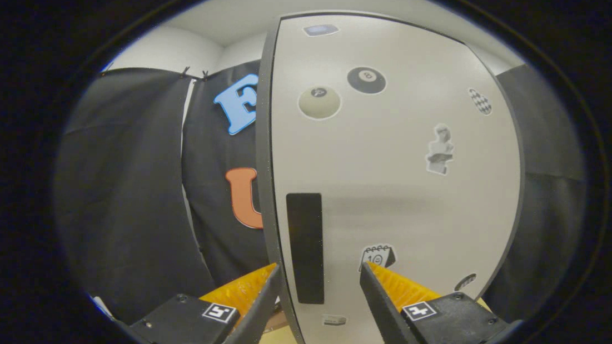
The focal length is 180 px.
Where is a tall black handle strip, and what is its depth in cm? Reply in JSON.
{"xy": [306, 247], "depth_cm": 20.4}
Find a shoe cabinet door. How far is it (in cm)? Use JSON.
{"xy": [399, 204], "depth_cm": 17.9}
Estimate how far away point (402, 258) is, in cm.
18.9
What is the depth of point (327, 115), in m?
0.17
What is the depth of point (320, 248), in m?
0.20
